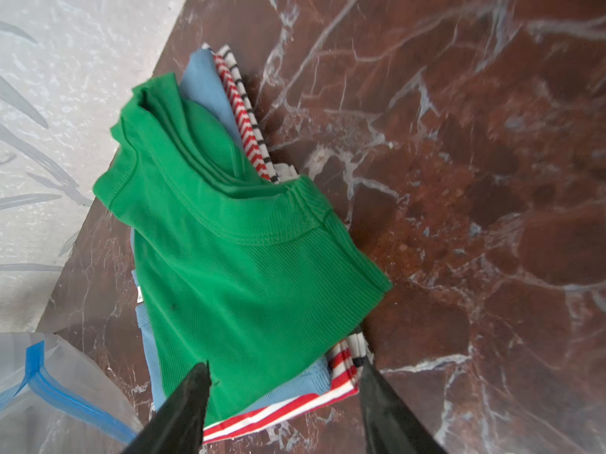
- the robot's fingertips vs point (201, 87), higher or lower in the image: Lower.
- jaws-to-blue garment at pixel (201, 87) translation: Left: 7.1 centimetres, then up: 9.1 centimetres, then forward: 18.8 centimetres.
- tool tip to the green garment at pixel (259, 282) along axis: 5.3 centimetres.
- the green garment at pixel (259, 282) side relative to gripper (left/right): Left.
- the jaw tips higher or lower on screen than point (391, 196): Lower.
